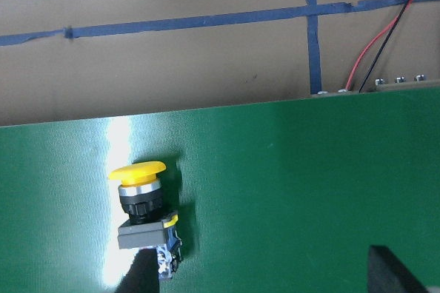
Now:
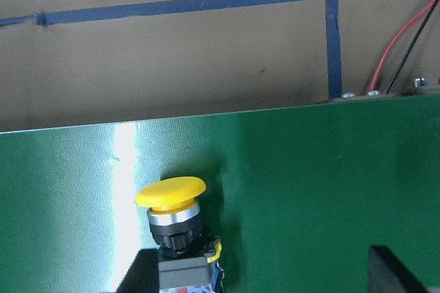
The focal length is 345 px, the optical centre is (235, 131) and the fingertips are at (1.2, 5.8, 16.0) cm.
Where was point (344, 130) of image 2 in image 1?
[318, 121]
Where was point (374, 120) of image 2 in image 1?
[342, 112]
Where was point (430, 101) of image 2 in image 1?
[389, 97]
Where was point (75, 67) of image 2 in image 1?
[94, 73]
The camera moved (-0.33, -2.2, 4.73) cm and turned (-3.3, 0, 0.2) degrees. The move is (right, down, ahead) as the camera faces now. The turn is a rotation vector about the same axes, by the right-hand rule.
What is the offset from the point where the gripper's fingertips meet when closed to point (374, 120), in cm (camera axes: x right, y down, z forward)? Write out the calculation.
In image 1: (342, 112)
Lens distortion: small
Without the rotation = (342, 112) rotated by (3.3, 0, -0.2) degrees = (342, 92)
Disparity in x = 342 - 374 = -32 px
Pixels from centre = 342 - 235 = 107 px
Depth = (focal length * move right - pixels from centre * move ahead) / disparity = (345 * (-0.33) - 107 * 4.73) / (-32) = (-113.85 - 506.11) / (-32) = -619.96 / (-32) = 19.4 cm
Right of the camera = (x - centre x) * depth / focal length = (374 - 235) * 19.4 / 345 = 7.8 cm
Down from the camera = (y - centre y) * depth / focal length = (120 - 131) * 19.4 / 345 = -0.6 cm
Offset = (right, down, depth) - fingertips = (7.8, -0.6, 19.4) - (1.2, 5.8, 16.0) = (6.6, -6.4, 3.4) cm
If I closed now, would that point be between the fingertips? no
